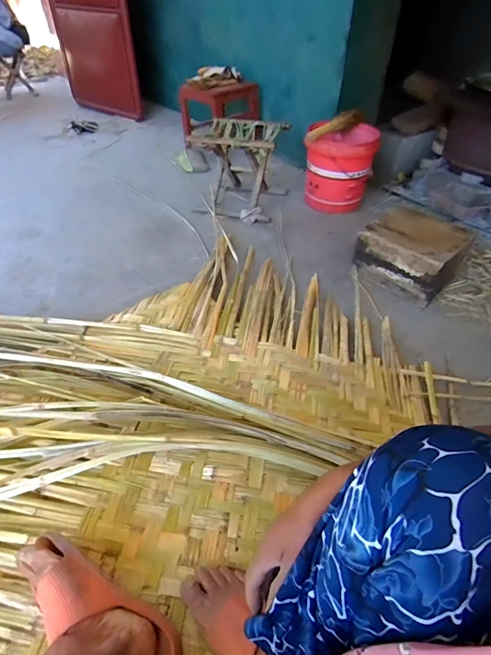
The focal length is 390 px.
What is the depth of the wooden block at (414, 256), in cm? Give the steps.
Edges: (359, 231), (452, 278)
Real size ≈ 30.6 cm
Size in the image = sqrt((452 - 359)^2 + (278 - 231)^2) = 104 px
Distance from the camera = focal length * real size / size in the image = 390 * 30.6 / 104 = 114.8 cm
